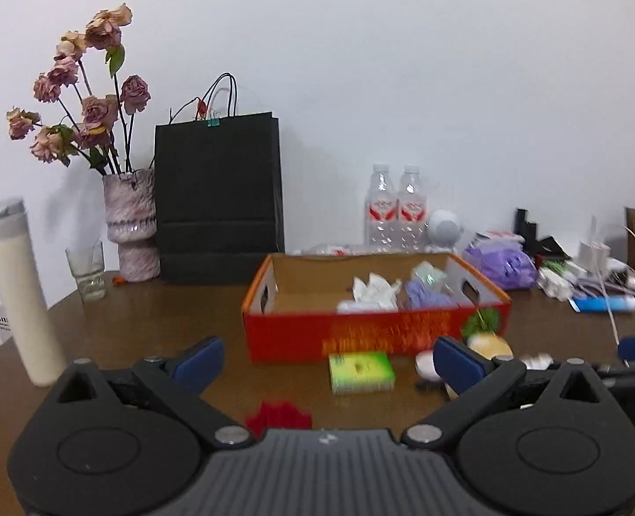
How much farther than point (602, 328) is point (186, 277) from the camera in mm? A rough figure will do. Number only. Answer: 251
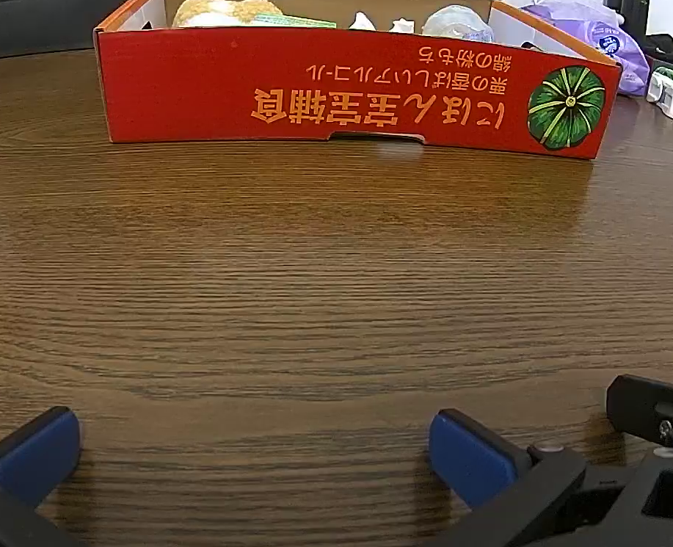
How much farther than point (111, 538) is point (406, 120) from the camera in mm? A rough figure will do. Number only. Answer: 195
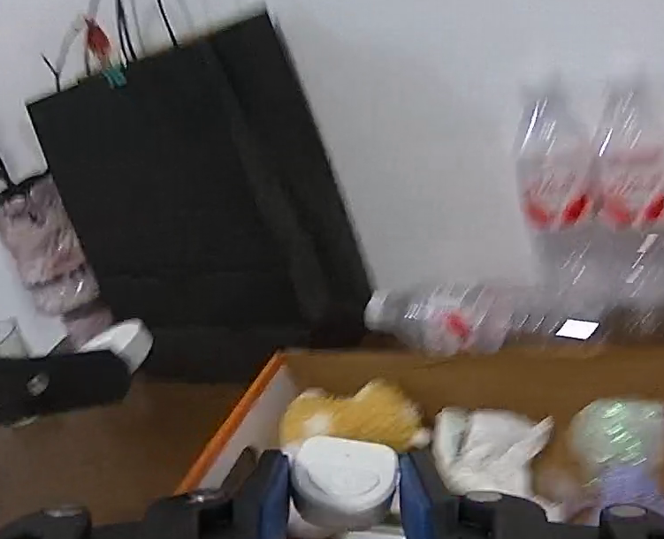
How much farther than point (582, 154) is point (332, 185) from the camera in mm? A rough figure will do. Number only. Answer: 145
